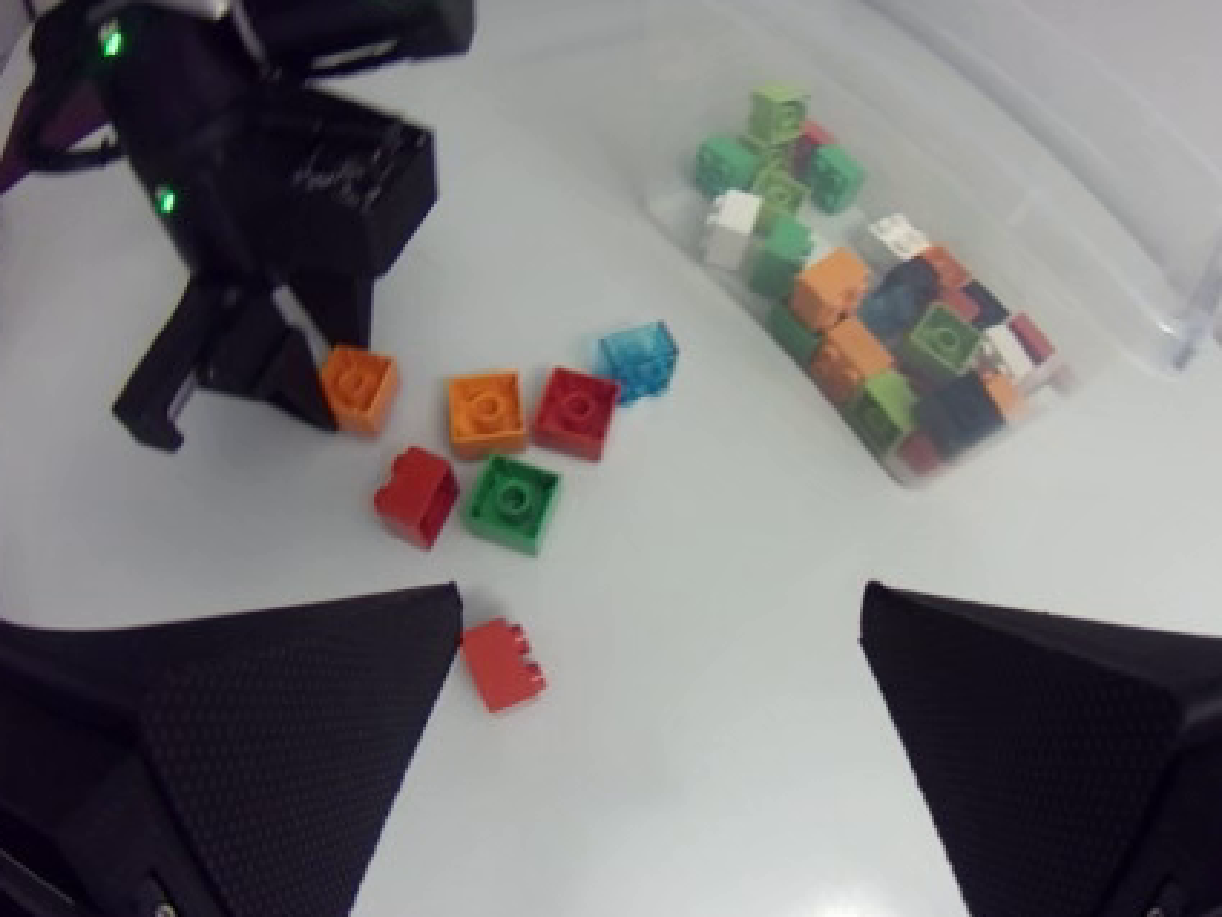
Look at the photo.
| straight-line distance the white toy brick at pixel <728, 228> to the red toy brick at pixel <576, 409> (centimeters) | 12 |
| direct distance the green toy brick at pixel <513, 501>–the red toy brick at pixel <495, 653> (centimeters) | 7 |
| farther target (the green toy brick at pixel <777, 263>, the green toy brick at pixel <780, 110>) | green toy brick at pixel <777, 263> |
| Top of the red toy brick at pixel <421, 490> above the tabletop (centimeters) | 3 |
